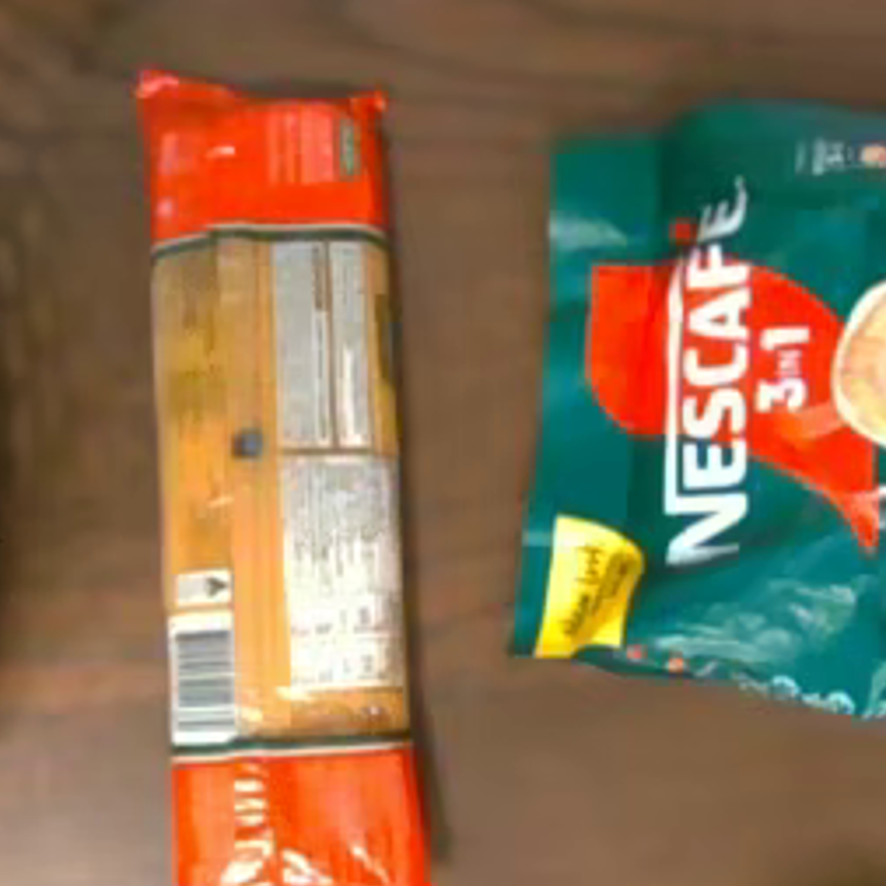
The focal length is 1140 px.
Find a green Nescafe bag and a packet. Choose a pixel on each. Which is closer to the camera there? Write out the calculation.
Green Nescafe bag: pixel (817, 537), depth ~ 35.3 cm
Packet: pixel (274, 355), depth ~ 39.8 cm
Depths: 35.3 < 39.8
Answer: green Nescafe bag
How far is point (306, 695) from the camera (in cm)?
38.3
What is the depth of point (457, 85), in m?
0.446
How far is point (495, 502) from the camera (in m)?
0.427
